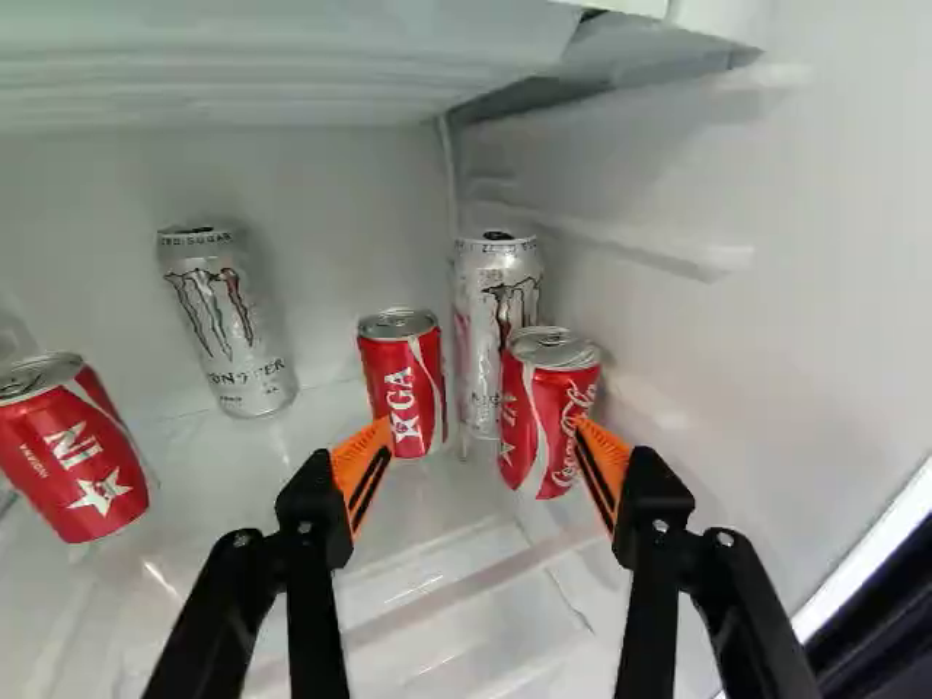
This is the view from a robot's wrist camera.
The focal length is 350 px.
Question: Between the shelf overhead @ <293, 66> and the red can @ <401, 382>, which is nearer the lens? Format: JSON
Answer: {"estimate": "shelf overhead"}

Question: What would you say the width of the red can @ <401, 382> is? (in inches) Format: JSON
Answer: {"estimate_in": 2.0}

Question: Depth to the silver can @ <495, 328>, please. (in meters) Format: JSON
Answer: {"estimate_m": 0.229}

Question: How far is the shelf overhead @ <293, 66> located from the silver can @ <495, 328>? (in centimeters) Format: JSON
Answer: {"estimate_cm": 15.6}

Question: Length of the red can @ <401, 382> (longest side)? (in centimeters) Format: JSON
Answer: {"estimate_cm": 11.1}

